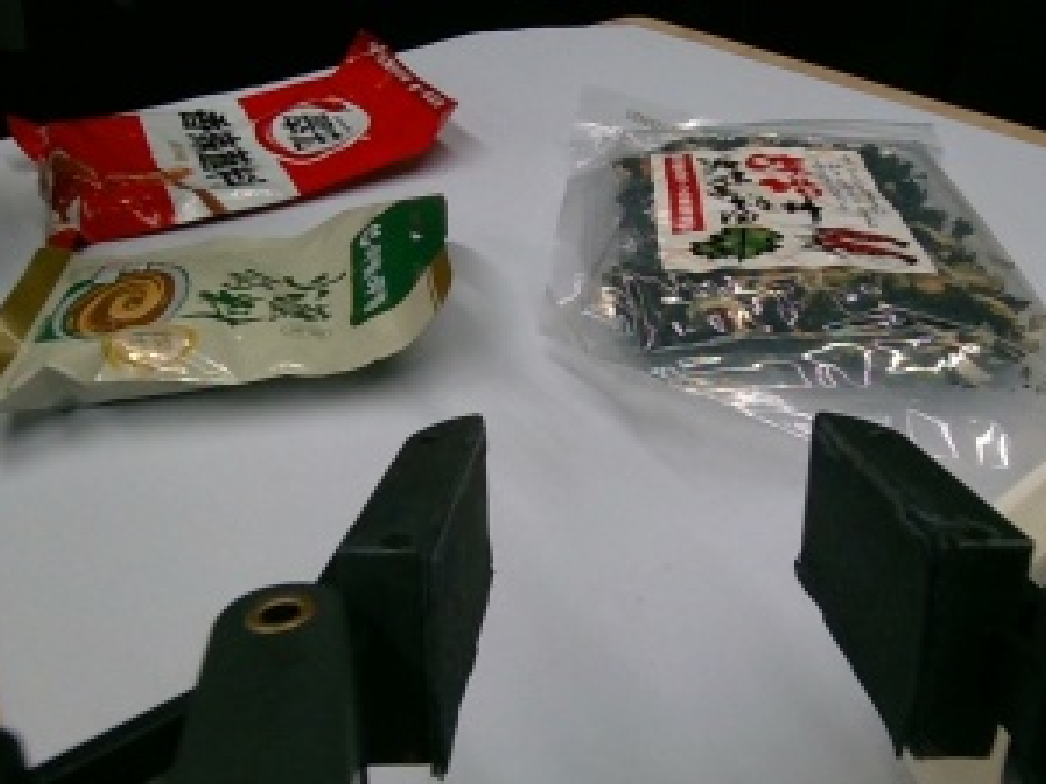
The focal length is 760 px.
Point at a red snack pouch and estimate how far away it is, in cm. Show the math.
Pixel: (222, 155)
Edges: (42, 185), (436, 90)
Apparent span = sqrt((436 - 42)^2 + (185 - 90)^2) = 405 px
Physical span ≈ 20.8 cm
Distance from the camera = focal length * physical span / apparent span = 760 * 20.8 / 405 = 39.0 cm
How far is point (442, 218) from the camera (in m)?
0.29
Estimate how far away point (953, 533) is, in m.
0.07
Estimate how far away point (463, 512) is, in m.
0.08
